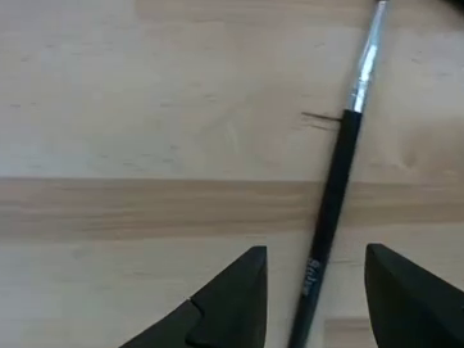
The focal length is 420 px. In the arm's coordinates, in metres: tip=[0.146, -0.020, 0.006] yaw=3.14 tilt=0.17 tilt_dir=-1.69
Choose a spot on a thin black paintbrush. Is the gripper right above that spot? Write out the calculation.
Thin black paintbrush: at (335, 186)
Going straight down, the gripper lands at: (317, 243)
Error right in the image ≈ 0.005 m
Error up in the image ≈ 0.018 m
Image right, in the arm's axes = (cos(yaw), sin(yaw)) = (cos(3.14), sin(3.14)) = (-1.000, 0.002)
Image up, in the arm's axes = (-sin(yaw), cos(yaw)) = (-0.002, -1.000)
Move = error right × image right + error up × image up = 0.005 × (-1.000, 0.002) + 0.018 × (-0.002, -1.000) = (-0.005, -0.018) m
Goal = tip + move = (0.146, -0.020) + (-0.005, -0.018) = (0.141, -0.038) m
Distance to move = √((-0.005)² + (-0.018)²) = 0.019 m
Lined up (within 0.02 m)? 0.019 < 0.02, so yes
